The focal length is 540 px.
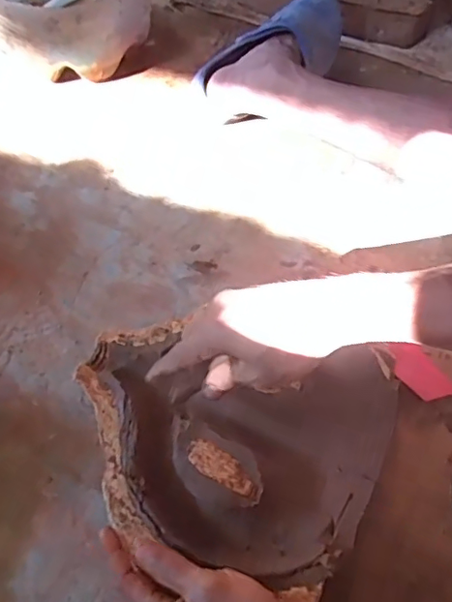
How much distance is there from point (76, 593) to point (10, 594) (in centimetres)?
5.3

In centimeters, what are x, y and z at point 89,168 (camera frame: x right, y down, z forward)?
(-17.7, -17.1, 69.4)

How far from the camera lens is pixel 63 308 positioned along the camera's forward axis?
1.917 ft

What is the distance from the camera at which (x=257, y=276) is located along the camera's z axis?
0.614 metres

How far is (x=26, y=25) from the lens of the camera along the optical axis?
0.677 meters

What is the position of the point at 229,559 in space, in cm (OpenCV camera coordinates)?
(0.3, 19.8, 41.2)

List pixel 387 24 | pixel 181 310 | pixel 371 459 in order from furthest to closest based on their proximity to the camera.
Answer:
1. pixel 387 24
2. pixel 181 310
3. pixel 371 459

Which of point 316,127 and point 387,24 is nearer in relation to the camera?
point 316,127

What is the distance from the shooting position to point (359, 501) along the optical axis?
0.447 m

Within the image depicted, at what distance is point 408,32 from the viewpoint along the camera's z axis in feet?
2.707

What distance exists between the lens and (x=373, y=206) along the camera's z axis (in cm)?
73.6

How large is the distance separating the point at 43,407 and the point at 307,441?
0.254 metres

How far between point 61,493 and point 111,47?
0.571 metres

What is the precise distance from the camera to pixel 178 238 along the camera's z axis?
25.08 inches

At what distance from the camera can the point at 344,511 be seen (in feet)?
1.446

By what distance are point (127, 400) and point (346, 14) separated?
68.2 cm

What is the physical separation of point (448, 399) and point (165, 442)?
290 millimetres

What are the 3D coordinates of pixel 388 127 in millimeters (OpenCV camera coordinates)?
(175, -188, 578)

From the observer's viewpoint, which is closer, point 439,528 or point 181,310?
point 439,528

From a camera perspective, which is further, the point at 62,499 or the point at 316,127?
the point at 316,127

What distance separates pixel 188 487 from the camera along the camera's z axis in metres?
0.443

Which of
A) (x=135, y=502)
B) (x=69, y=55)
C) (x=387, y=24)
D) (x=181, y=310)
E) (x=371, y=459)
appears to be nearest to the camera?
(x=135, y=502)

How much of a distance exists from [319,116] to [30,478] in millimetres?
495
